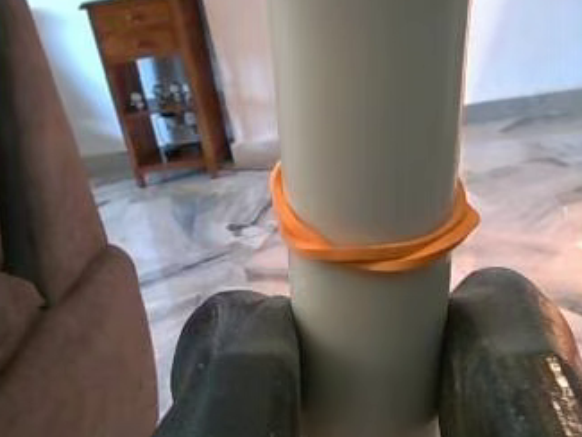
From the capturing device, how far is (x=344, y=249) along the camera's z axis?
79mm

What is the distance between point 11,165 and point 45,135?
2.64 inches

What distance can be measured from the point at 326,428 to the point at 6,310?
81.3 cm

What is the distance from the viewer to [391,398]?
0.090m

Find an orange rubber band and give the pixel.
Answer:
[362,253]

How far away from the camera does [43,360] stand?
859 mm

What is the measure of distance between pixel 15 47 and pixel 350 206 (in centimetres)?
94.8

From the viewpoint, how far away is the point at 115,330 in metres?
1.021

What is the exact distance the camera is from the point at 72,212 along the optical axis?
98.5 cm

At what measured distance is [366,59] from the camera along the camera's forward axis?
0.071m

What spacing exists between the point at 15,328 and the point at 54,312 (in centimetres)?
8.5

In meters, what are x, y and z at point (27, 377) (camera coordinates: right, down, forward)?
(-0.299, 0.181, 0.828)

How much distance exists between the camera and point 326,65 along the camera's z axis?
7.2 centimetres

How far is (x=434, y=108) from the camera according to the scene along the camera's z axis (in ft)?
0.245

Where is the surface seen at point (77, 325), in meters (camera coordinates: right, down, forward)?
(-0.272, 0.137, 0.937)
